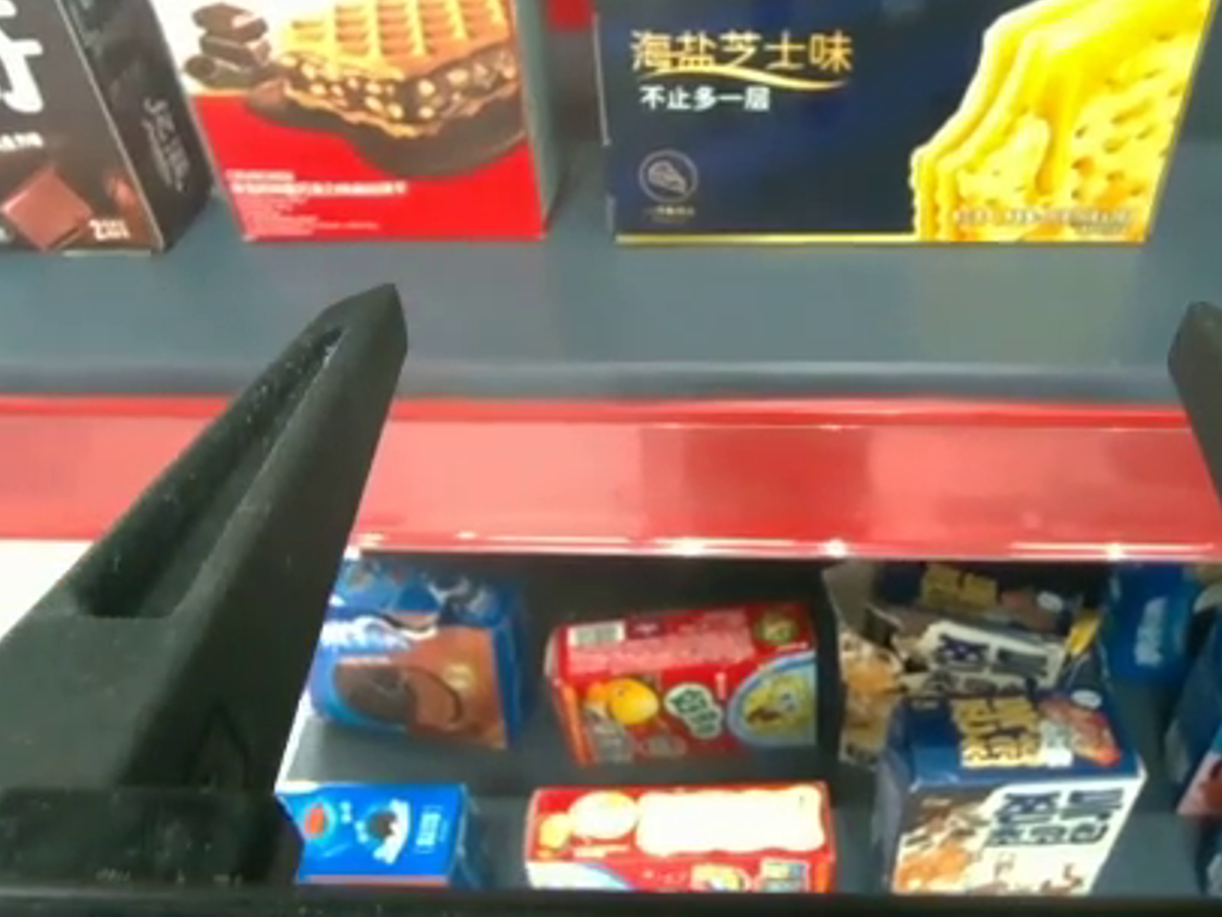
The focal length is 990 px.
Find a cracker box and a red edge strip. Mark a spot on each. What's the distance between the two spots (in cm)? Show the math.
Cracker box: at (900, 46), depth ≈ 25.9 cm
Red edge strip: at (611, 478), depth ≈ 23.9 cm
Offset in the image plane ≈ 13.4 cm
Depth offset = 25.9 − 23.9 = 2.0 cm
Straight-line distance = √(offset in the image plane² + depth offset²) = √(13.4² + 2.0²) = 13.5 cm
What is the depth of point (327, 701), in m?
0.59
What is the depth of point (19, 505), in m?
0.25
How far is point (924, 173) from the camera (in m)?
0.28
